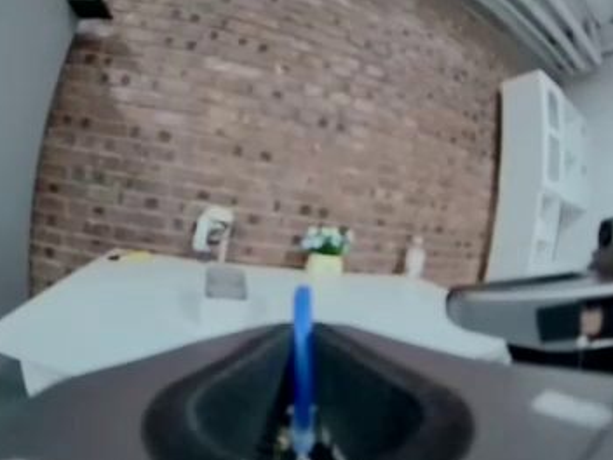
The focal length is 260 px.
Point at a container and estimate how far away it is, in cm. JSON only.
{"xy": [225, 284], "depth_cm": 49.0}
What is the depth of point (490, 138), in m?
1.33
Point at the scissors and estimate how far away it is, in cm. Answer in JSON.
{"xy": [300, 347], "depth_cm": 10.3}
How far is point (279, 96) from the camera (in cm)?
93.8
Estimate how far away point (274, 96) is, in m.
0.93
